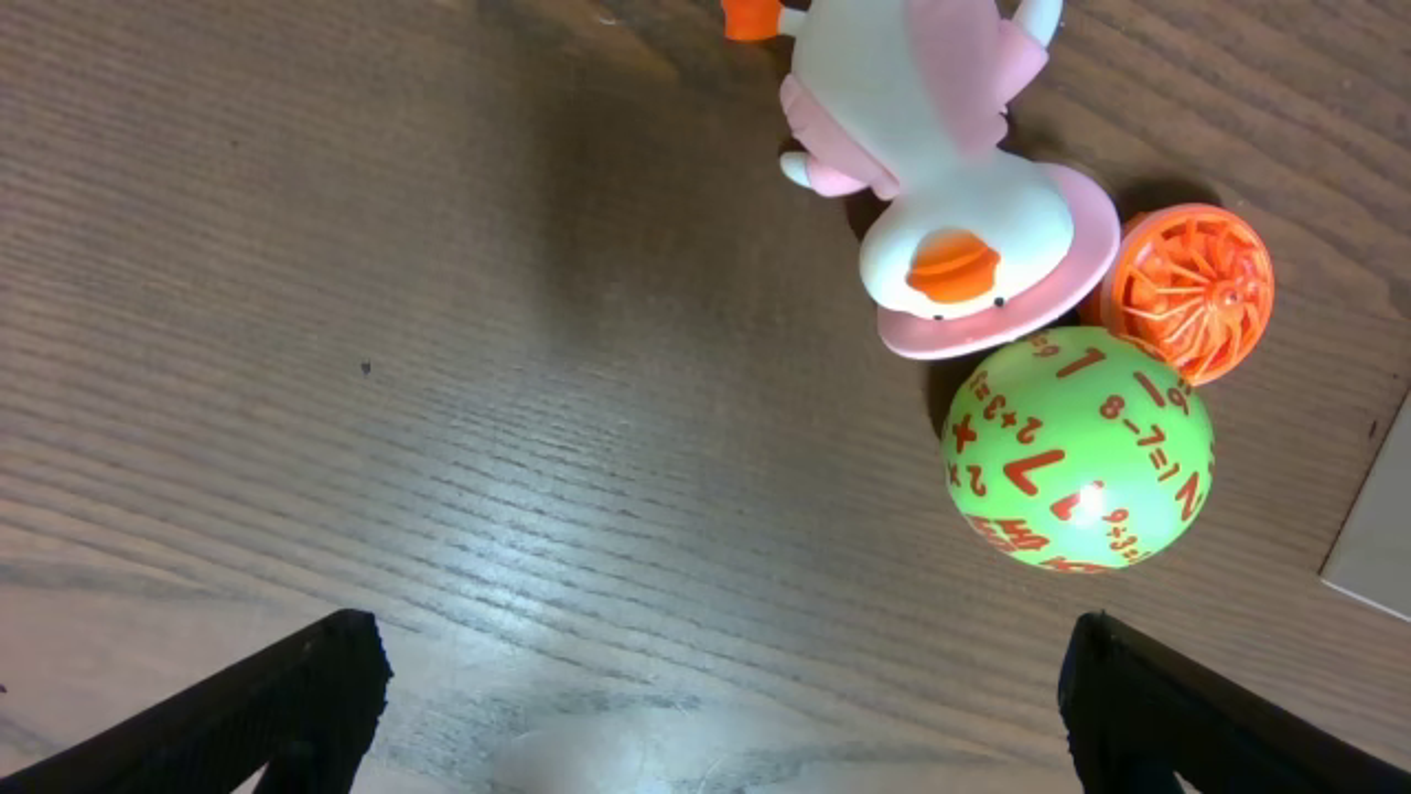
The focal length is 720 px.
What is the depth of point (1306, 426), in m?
0.238
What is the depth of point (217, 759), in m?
0.066
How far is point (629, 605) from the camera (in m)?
0.225
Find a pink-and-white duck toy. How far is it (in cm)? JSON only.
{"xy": [993, 239], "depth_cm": 16.7}
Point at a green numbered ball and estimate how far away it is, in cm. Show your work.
Location: (1074, 433)
Edge pixels: (986, 361), (1168, 543)
Apparent span = √((1168 - 986)² + (543 - 361)²) = 257 px
Real span ≈ 6.1 cm
Distance = focal length · real span / apparent span = 720 · 6.1 / 257 = 17.1 cm
